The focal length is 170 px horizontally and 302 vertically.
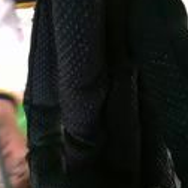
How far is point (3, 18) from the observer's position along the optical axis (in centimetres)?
66.4

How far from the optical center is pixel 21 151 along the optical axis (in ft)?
2.44

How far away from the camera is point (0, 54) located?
681mm

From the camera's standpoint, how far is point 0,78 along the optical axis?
0.70 m

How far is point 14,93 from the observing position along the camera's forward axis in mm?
738

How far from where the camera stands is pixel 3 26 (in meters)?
0.67

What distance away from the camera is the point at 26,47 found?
0.72m

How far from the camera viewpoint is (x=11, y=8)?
0.67m

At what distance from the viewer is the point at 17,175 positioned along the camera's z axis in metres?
0.72

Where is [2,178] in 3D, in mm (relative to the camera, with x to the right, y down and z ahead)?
(-210, 108, 390)
